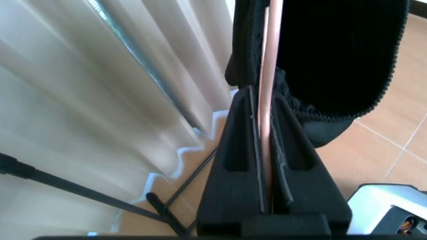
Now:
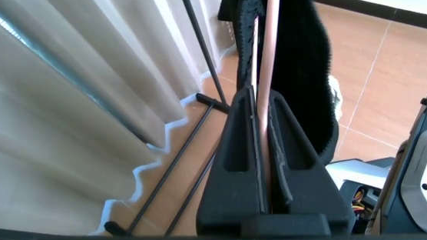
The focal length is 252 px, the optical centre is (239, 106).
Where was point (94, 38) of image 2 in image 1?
[163, 21]
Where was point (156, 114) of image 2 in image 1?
[205, 99]
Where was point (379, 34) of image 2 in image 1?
out of view
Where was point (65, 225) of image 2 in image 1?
[114, 187]
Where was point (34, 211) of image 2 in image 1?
[92, 170]
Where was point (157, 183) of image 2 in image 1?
[197, 166]
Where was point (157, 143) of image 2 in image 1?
[203, 129]
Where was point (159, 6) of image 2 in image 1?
out of view
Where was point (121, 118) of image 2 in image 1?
[175, 99]
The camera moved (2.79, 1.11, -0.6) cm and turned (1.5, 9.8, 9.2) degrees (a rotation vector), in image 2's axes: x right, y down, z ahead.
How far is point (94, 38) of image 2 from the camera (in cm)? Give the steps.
Same point in image 1: (163, 21)
Lens distortion: small
With the camera's turn undone = (163, 21) rotated by (-1.5, -9.8, -9.2) degrees = (101, 40)
Disparity in x = 101 - 94 = 7 px, too small to triangulate
Depth ~ 81.6 cm
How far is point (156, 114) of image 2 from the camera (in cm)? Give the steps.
Same point in image 1: (205, 99)
Lens distortion: small
With the camera's turn undone = (205, 99) rotated by (-1.5, -9.8, -9.2) degrees = (160, 115)
Disparity in x = 160 - 156 = 4 px, too small to triangulate
Depth ~ 125.2 cm
